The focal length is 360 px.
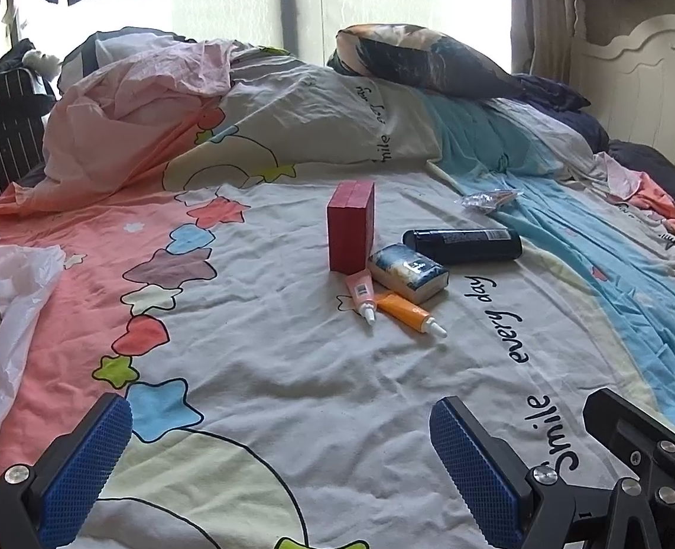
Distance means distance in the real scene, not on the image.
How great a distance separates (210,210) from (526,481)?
1.466ft

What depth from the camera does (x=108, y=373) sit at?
22.2cm

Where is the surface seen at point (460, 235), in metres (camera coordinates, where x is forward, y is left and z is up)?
(0.352, -0.125, 0.039)

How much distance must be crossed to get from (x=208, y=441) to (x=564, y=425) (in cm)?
24.2

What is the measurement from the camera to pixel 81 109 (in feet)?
1.419

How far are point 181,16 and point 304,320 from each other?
136.0cm

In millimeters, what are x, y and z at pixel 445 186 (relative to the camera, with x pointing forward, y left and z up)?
(542, -171, 137)

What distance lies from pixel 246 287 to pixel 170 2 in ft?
4.367

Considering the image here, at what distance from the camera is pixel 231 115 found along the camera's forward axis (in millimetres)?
538

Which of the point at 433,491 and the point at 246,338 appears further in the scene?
the point at 246,338

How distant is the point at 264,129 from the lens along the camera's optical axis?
518 millimetres

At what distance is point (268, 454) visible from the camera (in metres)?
0.189

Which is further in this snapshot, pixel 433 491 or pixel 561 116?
pixel 561 116

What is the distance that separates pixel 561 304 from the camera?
0.310 metres

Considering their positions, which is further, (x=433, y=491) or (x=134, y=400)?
(x=134, y=400)

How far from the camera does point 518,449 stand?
7.62 inches

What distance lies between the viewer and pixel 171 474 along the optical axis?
0.168m

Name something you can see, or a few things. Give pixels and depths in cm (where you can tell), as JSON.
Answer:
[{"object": "crinkled clear wrapper", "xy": [487, 200]}, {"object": "pink tube", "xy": [361, 296], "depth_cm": 29.3}, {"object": "blue-and-yellow tissue pack", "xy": [408, 272], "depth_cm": 30.4}, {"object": "orange tube", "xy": [407, 313], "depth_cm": 28.0}, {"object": "dark blue bottle", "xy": [463, 245], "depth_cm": 35.1}, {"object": "dark pillow", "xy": [419, 61], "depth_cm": 61.6}]
